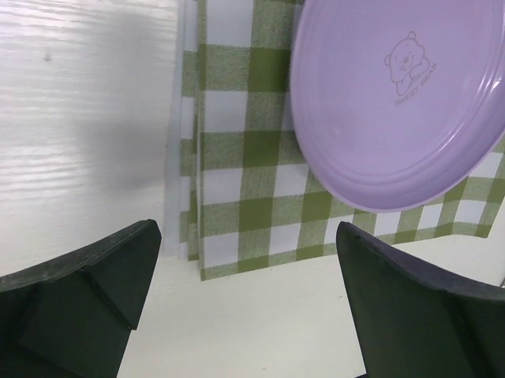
How much do the fingers need to go left or right to get in line with the plate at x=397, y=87? Right 4.0 inches.
how far is the plate in front of gripper along the direction its pointing 4.3 inches.
